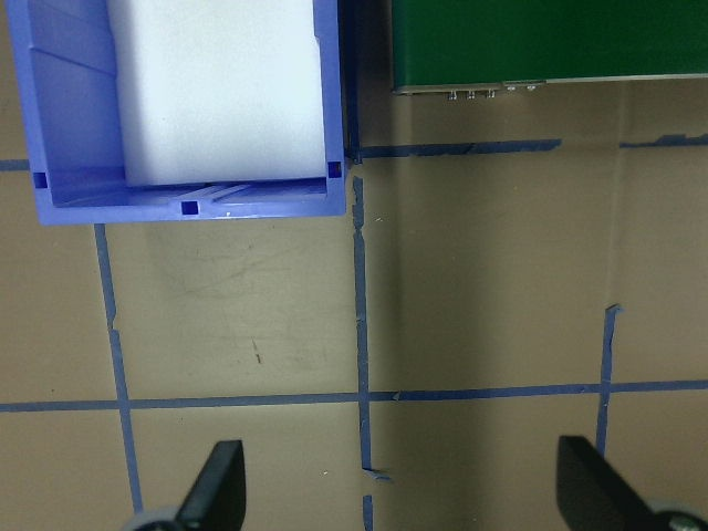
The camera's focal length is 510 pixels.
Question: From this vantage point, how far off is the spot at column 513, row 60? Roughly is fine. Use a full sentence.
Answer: The range from the camera to the spot at column 513, row 60 is 15 in.

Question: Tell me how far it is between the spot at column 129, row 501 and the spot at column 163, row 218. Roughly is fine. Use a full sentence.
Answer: The estimated distance from the spot at column 163, row 218 to the spot at column 129, row 501 is 15 in.

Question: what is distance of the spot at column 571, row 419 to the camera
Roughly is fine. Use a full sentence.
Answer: From where the picture was taken, the spot at column 571, row 419 is about 20 in away.

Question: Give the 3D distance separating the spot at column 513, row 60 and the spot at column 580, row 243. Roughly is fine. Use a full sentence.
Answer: The real-world distance between the spot at column 513, row 60 and the spot at column 580, row 243 is approximately 7 in.

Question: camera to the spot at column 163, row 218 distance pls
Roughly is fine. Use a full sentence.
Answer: The spot at column 163, row 218 has a depth from the camera of 13 in.

